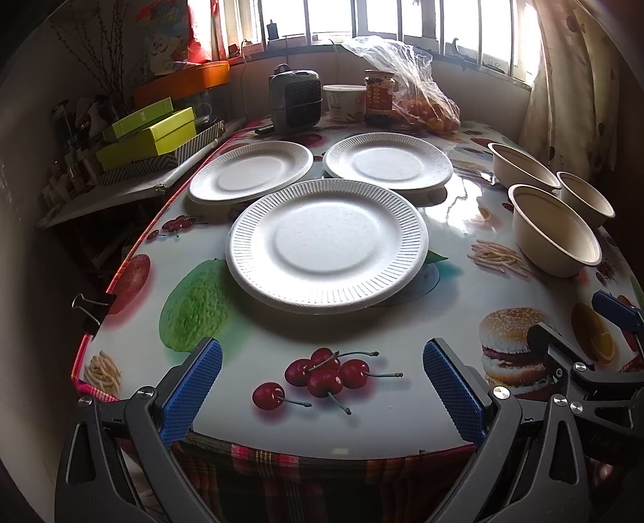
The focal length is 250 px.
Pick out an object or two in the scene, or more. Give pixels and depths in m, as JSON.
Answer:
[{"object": "table", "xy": [403, 439], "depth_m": 0.106}, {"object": "jar", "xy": [378, 95], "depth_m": 0.415}, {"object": "heater", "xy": [297, 99], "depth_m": 0.391}]

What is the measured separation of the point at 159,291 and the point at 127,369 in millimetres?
78

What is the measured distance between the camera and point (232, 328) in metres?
0.16

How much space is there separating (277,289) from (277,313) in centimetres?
1.7

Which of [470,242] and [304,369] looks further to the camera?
[470,242]

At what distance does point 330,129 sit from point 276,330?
0.45 meters

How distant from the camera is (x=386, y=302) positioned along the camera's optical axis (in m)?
0.17

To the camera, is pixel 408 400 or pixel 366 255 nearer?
pixel 408 400

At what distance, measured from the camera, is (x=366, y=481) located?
9.6 cm

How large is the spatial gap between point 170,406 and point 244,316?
0.361 feet

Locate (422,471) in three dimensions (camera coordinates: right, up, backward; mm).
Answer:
(55, -109, -92)

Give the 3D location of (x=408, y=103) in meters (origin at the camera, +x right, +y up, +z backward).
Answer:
(0.202, 0.381, -0.448)

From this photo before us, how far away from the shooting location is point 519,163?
279 mm

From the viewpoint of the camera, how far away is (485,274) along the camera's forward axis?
176mm

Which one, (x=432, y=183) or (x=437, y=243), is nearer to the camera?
(x=437, y=243)

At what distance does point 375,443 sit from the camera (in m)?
0.11

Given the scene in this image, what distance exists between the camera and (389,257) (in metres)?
0.19

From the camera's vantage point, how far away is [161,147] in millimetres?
395
